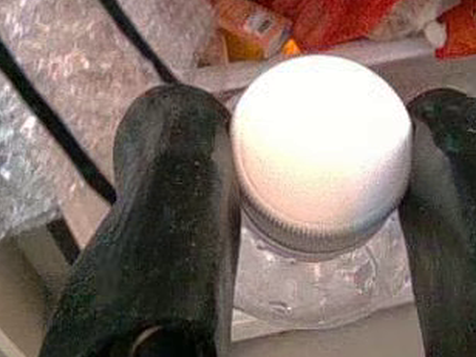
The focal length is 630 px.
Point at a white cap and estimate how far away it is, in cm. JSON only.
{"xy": [320, 144], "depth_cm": 8.7}
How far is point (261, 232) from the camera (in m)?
0.09
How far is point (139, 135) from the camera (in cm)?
8.9
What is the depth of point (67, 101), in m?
0.35
